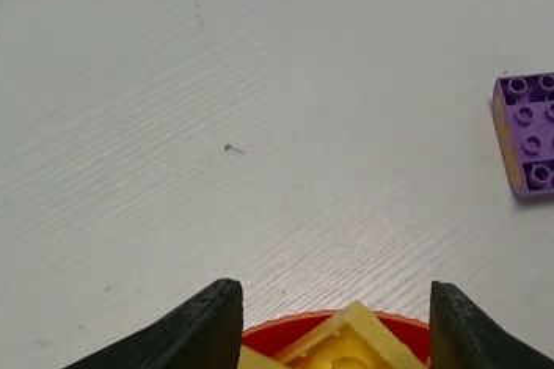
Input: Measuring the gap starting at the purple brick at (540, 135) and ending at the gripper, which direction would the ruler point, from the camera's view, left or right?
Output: left
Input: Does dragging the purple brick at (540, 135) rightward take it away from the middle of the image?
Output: yes
